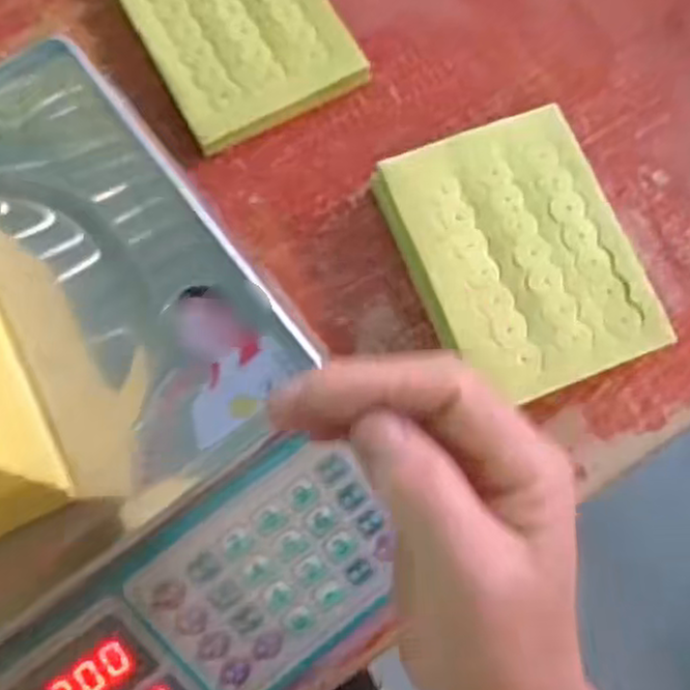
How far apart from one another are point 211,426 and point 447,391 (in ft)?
0.45

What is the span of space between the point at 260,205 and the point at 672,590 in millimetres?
1214

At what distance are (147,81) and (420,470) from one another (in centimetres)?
36.6

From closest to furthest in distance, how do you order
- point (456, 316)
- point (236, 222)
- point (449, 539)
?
point (449, 539) < point (456, 316) < point (236, 222)

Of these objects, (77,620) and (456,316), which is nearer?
(77,620)

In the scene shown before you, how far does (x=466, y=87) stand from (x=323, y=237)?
139 mm

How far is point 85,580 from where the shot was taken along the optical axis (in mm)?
336

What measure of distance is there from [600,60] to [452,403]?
36.1 cm

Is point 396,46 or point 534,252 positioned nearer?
point 534,252

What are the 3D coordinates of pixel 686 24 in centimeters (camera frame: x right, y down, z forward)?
(22.6, -21.2, 49.4)

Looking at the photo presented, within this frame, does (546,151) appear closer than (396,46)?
Yes

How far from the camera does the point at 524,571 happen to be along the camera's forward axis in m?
0.22

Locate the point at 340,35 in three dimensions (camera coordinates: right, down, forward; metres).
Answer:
(-0.002, -0.196, 0.490)

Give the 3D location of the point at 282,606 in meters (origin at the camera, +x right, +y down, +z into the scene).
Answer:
(-0.029, 0.123, 0.367)

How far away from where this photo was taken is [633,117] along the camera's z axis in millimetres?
480

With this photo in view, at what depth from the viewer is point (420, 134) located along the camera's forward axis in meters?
0.49

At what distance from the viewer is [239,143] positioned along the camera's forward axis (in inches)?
19.13

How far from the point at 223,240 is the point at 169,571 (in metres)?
0.15

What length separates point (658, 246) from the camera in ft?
1.51

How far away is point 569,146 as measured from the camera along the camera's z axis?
0.44 m

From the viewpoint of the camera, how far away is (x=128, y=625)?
346mm

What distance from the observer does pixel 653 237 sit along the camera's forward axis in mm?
463

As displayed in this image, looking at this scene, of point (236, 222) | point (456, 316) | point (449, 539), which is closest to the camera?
point (449, 539)
